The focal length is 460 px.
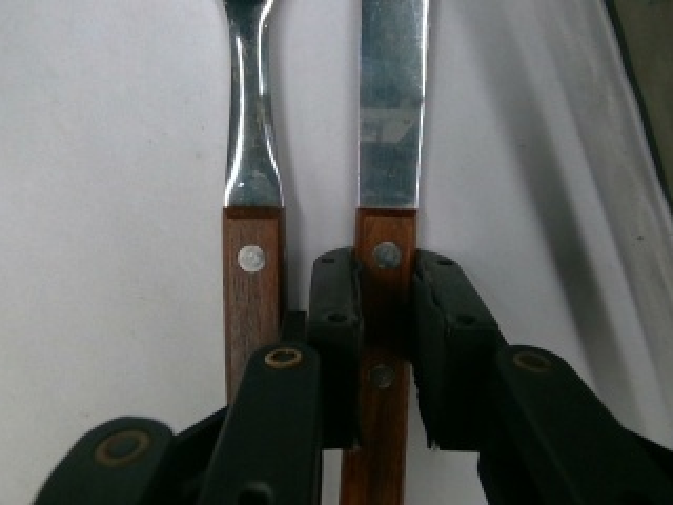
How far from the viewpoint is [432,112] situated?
98mm

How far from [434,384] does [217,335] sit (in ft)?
0.178

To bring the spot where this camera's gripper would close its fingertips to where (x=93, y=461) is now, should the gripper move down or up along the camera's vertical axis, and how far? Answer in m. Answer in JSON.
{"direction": "down", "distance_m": 0.017}

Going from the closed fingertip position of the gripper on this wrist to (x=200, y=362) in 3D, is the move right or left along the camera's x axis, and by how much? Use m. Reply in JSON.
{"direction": "left", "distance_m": 0.040}

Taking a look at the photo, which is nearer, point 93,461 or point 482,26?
point 93,461

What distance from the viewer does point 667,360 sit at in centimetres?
11.1

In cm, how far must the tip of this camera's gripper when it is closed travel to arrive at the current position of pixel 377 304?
2.8

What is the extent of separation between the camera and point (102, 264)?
10.0 centimetres

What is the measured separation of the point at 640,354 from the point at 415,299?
6.9 cm

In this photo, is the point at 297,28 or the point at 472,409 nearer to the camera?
the point at 472,409

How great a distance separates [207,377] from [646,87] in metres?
0.114

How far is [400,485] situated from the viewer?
92mm

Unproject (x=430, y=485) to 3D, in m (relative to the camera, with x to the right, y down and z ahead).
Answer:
(0.023, 0.058, 0.114)

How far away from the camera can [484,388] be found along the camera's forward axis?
0.220 feet

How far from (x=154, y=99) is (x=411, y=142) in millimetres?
54

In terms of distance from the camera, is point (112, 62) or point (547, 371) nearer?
point (547, 371)

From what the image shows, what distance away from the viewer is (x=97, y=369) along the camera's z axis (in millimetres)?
104

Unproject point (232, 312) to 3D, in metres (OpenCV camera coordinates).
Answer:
(-0.021, 0.012, 0.093)

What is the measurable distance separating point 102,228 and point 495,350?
0.273ft

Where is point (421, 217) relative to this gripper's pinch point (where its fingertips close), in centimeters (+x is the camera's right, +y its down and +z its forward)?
(1.0, -1.4, -1.2)

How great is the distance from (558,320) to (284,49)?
0.286ft

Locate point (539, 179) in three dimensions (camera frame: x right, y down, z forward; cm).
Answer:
(4.5, -1.6, 10.2)

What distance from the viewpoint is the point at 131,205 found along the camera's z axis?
98mm

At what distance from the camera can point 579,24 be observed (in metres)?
0.097

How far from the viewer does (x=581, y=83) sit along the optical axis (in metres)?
0.099
